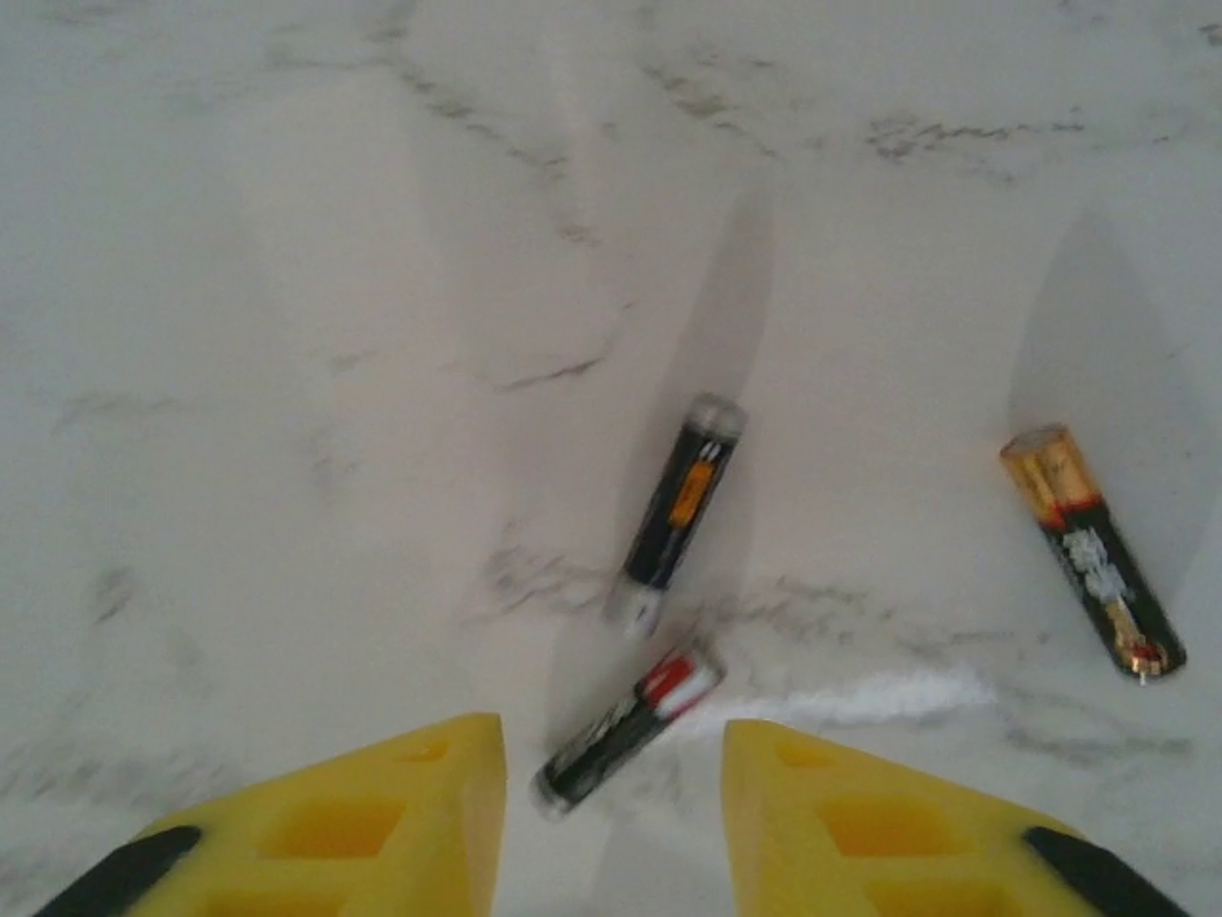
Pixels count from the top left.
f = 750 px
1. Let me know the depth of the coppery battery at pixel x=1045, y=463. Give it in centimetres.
11.4cm.
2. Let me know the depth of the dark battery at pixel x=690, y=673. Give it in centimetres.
12.7cm.
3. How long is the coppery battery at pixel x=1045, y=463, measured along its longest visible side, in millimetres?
43mm.
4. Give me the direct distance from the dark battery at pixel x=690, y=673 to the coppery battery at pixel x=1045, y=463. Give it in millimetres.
65mm.
